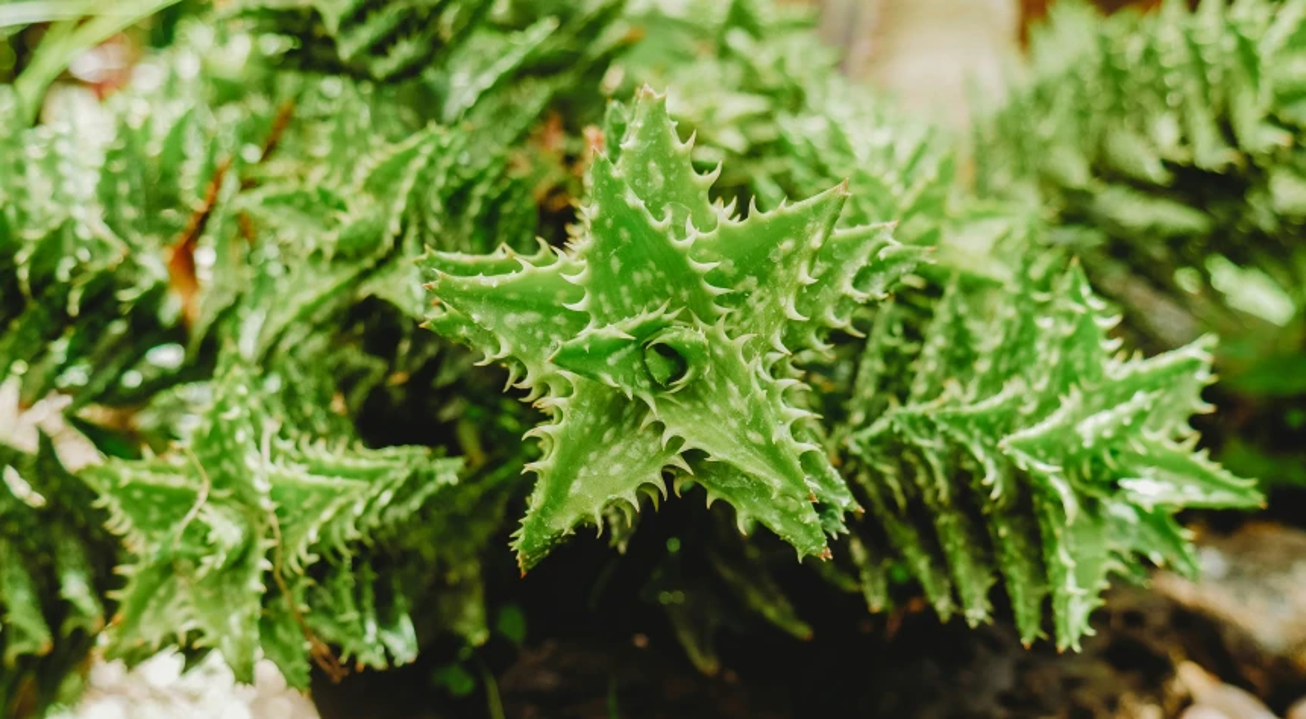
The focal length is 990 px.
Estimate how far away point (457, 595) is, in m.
0.291
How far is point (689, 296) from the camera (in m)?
0.205
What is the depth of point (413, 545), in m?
0.281
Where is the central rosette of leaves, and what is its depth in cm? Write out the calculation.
Location: (671, 340)
Endpoints: (434, 254), (853, 504)
Size in the image = √((853 − 434)² + (504 − 254)²) = 488 px
Physical size ≈ 10.0 cm
Distance from the camera = focal length × physical size ÷ size in the image = 990 × 10.0 ÷ 488 = 20.3 cm
